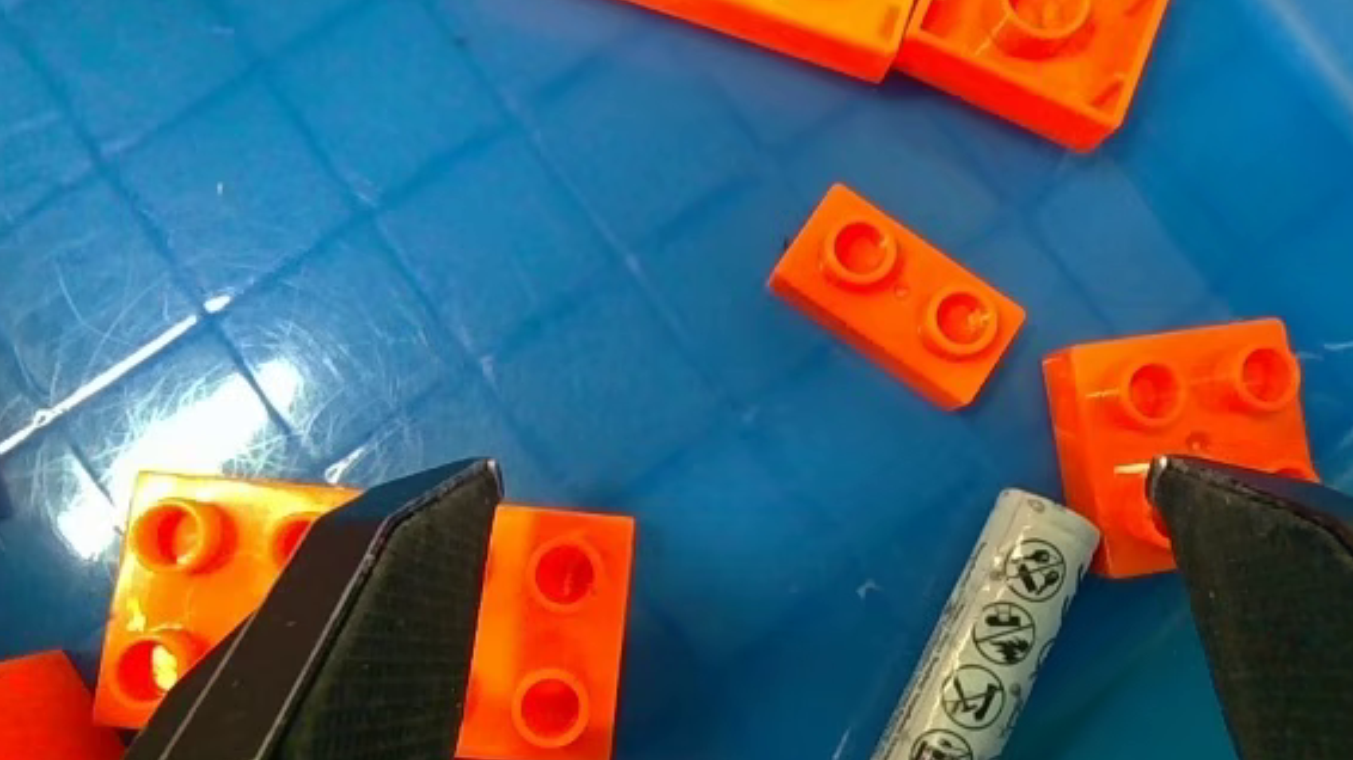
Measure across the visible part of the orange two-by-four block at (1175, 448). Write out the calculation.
Real size ≈ 3.2 cm
Edges: (1062, 468), (1303, 427)
Size in pixels = √((1303 − 1062)² + (468 − 427)²) = 244 px
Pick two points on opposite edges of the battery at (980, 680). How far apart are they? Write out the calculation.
Real size ≈ 1.3 cm
Edges: (924, 653), (1023, 701)
Size in pixels = √((1023 − 924)² + (701 − 653)²) = 110 px
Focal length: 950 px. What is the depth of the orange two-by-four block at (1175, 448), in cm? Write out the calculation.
Distance from the camera = focal length × real size / size in pixels = 950 × 3.2 / 244 = 12.5 cm
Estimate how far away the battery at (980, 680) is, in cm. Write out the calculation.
Distance from the camera = focal length × real size / size in pixels = 950 × 1.3 / 110 = 11.2 cm
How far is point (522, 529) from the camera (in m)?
0.116
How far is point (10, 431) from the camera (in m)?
0.125
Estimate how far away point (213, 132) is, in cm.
13.4
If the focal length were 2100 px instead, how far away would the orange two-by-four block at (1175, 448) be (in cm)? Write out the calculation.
Distance from the camera = focal length × real size / size in pixels = 2100 × 3.2 / 244 = 27.5 cm
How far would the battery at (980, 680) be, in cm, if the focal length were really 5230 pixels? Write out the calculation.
Distance from the camera = focal length × real size / size in pixels = 5230 × 1.3 / 110 = 61.8 cm
